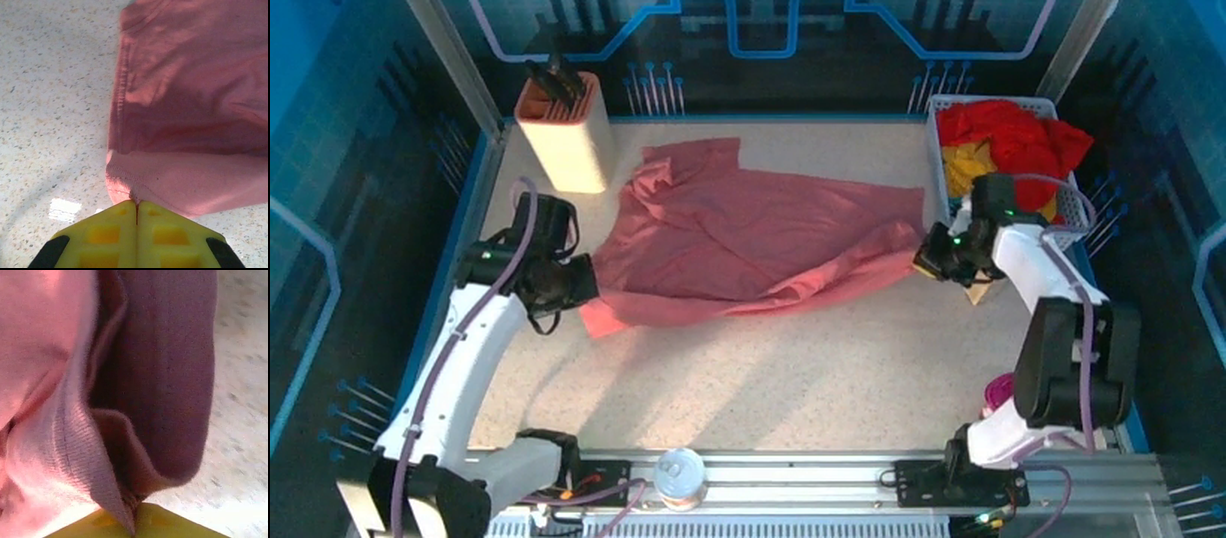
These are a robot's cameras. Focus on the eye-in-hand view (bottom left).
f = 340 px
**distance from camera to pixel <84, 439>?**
Looks like 9.7cm.

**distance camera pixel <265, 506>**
That's 15.7cm.

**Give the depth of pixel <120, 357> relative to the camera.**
That's 16.3cm.

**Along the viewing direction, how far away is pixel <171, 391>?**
15.6cm.

